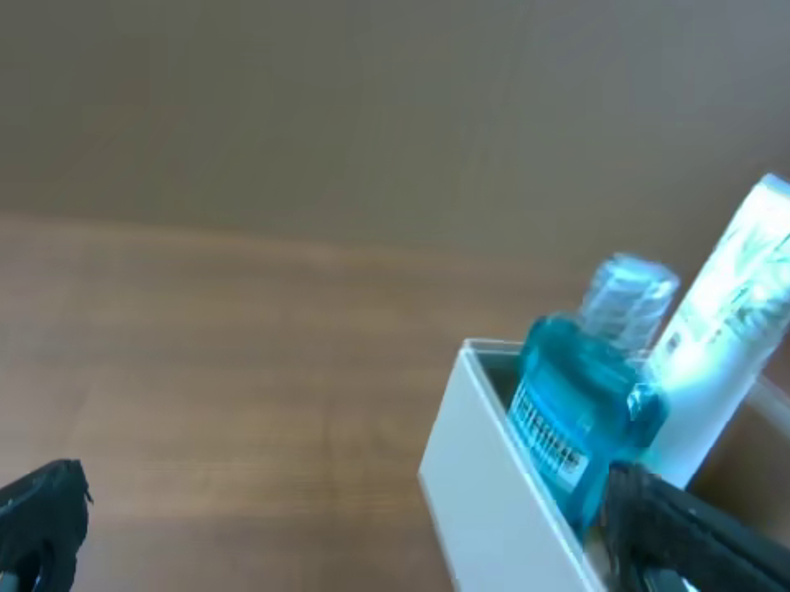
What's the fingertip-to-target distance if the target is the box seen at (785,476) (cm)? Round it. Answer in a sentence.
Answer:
The box seen at (785,476) lies roughly 32 centimeters from the fingertips.
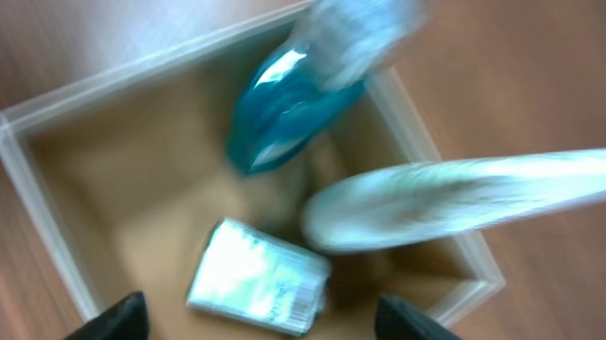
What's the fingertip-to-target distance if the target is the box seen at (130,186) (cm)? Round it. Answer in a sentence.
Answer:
The box seen at (130,186) lies roughly 20 centimeters from the fingertips.
